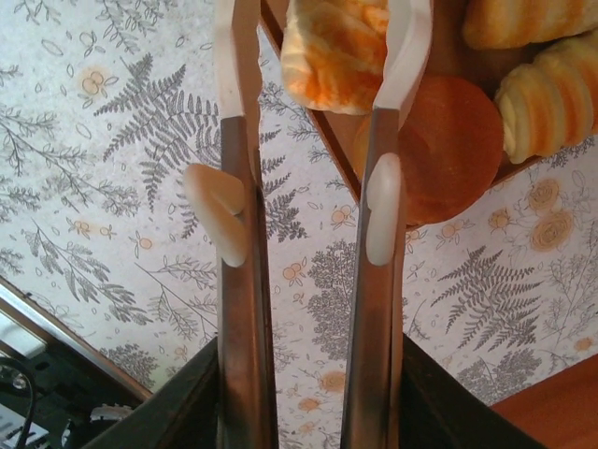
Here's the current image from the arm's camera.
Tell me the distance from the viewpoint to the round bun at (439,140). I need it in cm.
Approximately 20.3 cm
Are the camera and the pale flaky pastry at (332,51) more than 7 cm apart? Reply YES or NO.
YES
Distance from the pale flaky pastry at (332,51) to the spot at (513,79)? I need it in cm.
Approximately 12.8 cm
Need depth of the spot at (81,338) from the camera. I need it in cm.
Approximately 28.5 cm
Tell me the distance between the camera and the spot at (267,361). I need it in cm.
Approximately 7.5 cm
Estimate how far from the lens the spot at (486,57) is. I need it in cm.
Approximately 22.7 cm
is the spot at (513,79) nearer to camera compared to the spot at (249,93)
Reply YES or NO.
NO
